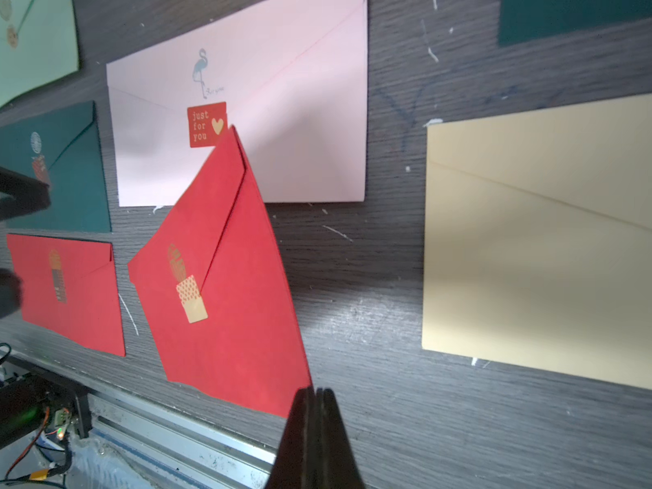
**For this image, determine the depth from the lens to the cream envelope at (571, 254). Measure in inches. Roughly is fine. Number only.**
5

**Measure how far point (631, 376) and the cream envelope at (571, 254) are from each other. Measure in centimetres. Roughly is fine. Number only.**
5

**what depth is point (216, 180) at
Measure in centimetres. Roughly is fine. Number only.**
11

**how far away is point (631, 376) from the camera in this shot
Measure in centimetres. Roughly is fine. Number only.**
12

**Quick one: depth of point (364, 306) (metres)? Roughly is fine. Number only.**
0.16

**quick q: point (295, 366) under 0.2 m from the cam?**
yep

